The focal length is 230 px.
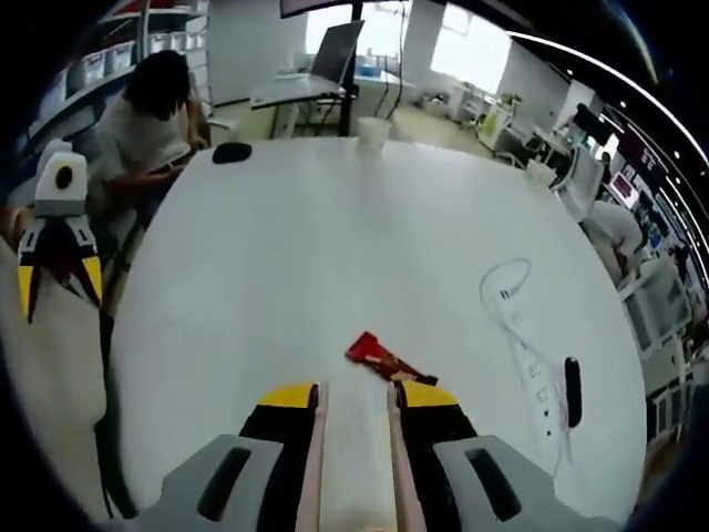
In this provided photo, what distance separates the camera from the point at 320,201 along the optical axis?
373 millimetres

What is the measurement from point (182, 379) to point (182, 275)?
5.72 inches

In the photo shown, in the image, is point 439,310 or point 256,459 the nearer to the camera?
point 256,459

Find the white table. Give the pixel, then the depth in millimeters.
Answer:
(332, 222), 348 millimeters

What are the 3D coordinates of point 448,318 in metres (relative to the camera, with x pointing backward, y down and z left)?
(-0.279, 0.055, -0.113)

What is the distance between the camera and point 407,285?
0.983ft

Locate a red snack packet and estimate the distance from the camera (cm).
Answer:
(383, 354), 23.2 cm

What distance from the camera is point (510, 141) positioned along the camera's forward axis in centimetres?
254.7

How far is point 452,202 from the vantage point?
1.409 ft

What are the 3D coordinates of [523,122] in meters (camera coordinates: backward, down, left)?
(-2.101, -2.086, -2.259)

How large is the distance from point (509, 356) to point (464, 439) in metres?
0.265

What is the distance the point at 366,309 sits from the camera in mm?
272

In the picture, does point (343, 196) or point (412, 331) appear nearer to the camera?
point (412, 331)

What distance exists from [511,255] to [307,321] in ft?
1.209

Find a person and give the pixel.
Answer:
(145,105)

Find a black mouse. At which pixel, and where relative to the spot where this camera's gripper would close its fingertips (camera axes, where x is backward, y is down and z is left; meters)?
[232, 152], offset (-0.297, -0.333, 0.297)

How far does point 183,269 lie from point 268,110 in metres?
3.679

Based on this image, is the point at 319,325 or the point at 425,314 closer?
the point at 319,325

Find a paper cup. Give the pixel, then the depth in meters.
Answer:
(373, 130), 0.435 meters

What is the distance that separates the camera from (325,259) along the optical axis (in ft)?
1.001

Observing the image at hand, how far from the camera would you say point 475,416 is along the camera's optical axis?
0.209 meters

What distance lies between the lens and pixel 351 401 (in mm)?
210
